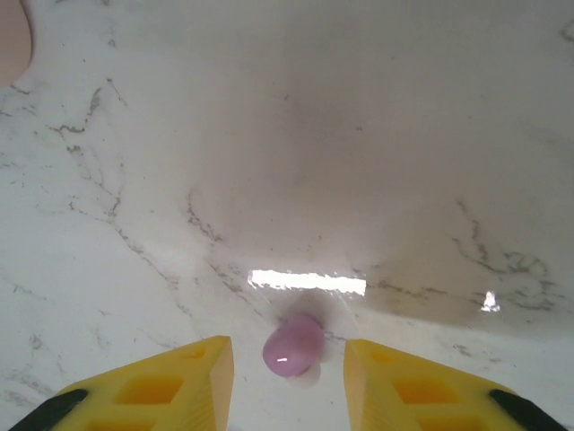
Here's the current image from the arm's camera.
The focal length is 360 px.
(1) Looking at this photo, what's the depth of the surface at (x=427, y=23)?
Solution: 0.070 m
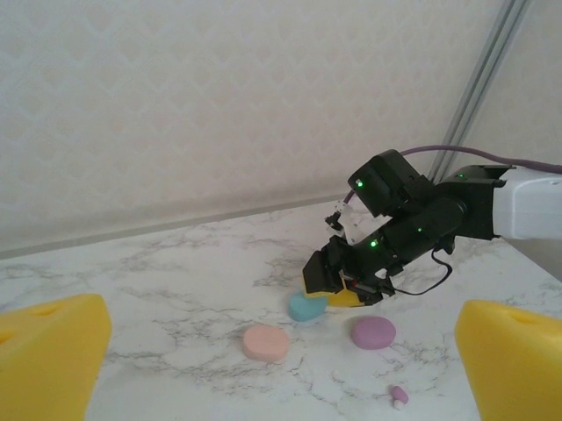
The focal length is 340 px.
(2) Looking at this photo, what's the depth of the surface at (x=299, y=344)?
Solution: 0.467 m
